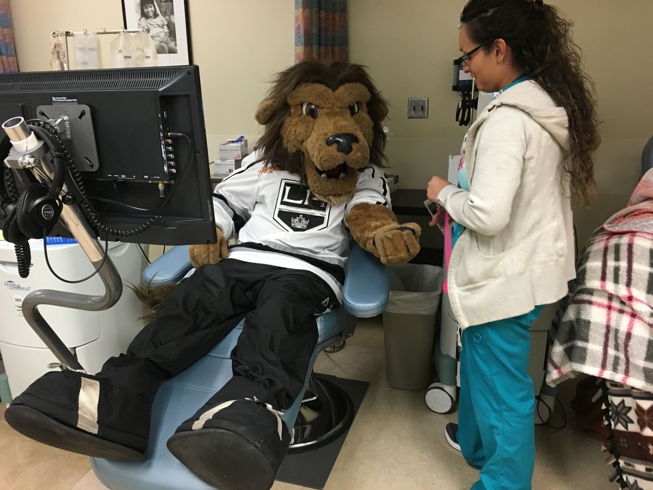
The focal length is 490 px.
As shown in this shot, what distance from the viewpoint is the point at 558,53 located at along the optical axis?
3.64 feet

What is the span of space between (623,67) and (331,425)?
1.84 metres

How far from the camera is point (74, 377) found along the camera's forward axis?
103cm

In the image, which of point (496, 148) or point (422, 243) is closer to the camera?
point (496, 148)

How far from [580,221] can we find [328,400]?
53.6 inches

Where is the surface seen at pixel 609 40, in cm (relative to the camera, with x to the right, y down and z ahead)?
(115, -84, 199)

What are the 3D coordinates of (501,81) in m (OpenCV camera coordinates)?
(0.42, -0.39, 1.17)

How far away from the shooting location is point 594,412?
164cm

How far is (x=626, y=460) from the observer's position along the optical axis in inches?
49.1

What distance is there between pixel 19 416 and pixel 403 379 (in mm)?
1333

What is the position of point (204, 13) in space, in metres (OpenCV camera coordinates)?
(-0.63, -1.20, 2.52)

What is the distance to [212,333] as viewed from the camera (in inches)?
51.1

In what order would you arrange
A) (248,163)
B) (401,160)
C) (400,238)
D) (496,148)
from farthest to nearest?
(401,160) > (248,163) > (400,238) > (496,148)

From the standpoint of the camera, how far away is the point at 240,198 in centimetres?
164

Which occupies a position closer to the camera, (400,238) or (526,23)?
(526,23)

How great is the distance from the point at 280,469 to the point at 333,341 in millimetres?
452

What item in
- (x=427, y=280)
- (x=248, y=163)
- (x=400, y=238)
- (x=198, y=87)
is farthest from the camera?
(x=427, y=280)

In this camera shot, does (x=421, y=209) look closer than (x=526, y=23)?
No

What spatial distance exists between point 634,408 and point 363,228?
0.84 meters

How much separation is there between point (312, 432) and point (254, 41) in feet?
6.18

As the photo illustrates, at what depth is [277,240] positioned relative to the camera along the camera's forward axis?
1.53 metres

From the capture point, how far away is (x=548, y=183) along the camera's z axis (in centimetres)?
111

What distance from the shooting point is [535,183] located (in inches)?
43.2
